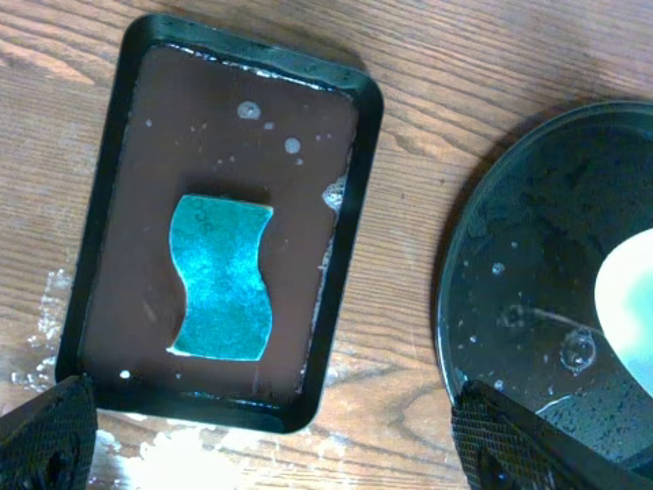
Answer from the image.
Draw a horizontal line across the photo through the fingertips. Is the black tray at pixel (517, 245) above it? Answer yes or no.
Yes.
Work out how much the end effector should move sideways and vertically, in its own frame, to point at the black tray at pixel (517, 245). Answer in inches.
Right 8.4 inches and down 3.9 inches.
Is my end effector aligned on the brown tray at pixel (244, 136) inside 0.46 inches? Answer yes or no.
No.
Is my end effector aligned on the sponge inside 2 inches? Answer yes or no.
No.
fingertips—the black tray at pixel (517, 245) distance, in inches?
About 14.3 inches.
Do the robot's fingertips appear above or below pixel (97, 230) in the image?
Below.
